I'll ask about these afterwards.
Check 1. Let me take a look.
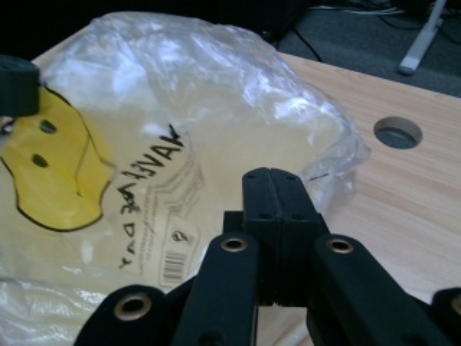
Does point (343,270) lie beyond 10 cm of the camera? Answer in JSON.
{"estimate": false}
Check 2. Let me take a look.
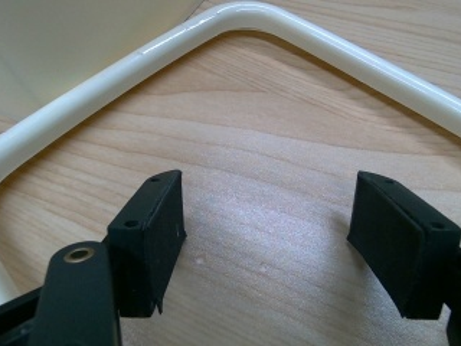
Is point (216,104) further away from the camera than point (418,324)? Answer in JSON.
{"estimate": true}
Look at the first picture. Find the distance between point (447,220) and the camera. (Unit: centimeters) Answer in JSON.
{"estimate_cm": 27}
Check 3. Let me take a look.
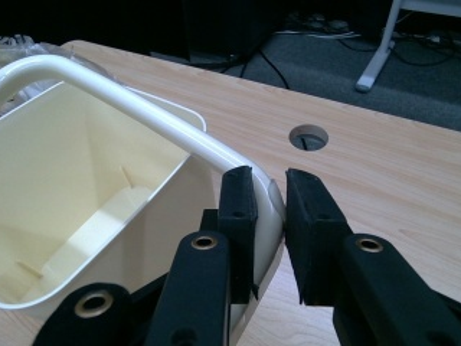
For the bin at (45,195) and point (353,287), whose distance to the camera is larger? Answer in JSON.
{"estimate": "bin at (45,195)"}
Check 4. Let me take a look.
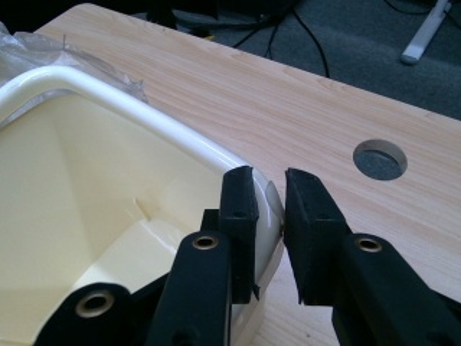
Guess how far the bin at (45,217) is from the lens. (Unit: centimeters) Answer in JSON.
{"estimate_cm": 21}
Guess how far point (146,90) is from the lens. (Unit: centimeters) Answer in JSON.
{"estimate_cm": 40}
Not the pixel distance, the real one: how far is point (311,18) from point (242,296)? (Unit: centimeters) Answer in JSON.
{"estimate_cm": 172}
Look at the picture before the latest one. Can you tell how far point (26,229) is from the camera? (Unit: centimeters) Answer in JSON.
{"estimate_cm": 28}
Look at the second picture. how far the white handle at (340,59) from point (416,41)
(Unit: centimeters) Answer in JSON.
{"estimate_cm": 5}
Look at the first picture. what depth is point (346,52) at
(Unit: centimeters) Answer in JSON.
{"estimate_cm": 149}
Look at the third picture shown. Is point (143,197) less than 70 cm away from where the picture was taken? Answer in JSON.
{"estimate": true}
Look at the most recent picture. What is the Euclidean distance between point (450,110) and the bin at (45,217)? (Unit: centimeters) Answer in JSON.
{"estimate_cm": 133}
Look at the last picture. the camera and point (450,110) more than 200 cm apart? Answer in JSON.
{"estimate": false}
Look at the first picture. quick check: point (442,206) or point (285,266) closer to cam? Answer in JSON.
{"estimate": "point (285,266)"}
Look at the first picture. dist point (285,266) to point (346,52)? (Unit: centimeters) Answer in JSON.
{"estimate_cm": 163}
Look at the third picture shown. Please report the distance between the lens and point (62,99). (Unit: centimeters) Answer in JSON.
{"estimate_cm": 27}
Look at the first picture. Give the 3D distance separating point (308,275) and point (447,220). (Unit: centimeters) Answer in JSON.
{"estimate_cm": 26}
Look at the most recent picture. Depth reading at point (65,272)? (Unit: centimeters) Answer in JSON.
{"estimate_cm": 24}
